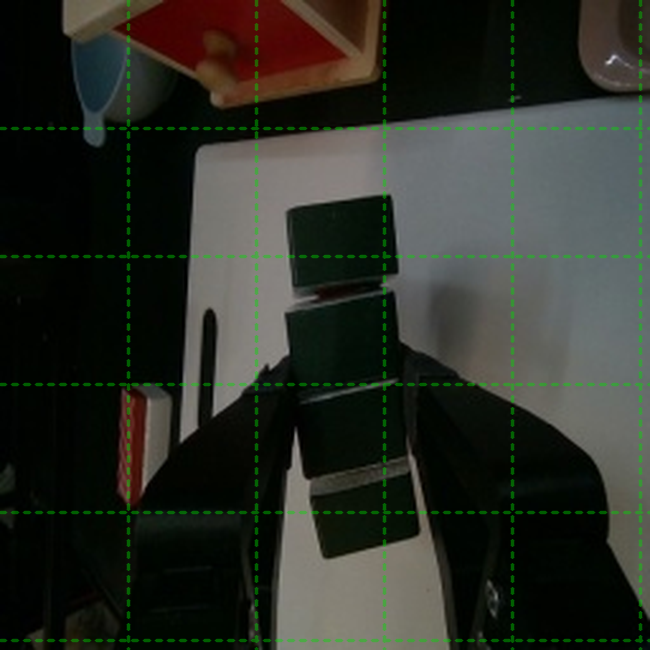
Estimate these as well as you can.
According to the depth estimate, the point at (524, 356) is 0.175 m from the camera.
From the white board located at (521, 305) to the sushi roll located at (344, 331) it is 0.095 m.
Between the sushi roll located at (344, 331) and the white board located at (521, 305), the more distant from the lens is the white board.
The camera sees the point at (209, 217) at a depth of 0.304 m.
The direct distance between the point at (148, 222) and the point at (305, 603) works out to 0.279 m.
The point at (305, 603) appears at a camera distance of 0.248 m.
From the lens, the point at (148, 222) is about 0.366 m away.
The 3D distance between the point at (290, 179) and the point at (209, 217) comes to 0.084 m.
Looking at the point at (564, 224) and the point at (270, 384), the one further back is the point at (564, 224).
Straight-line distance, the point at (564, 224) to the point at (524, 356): 0.045 m.
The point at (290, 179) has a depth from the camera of 0.255 m.
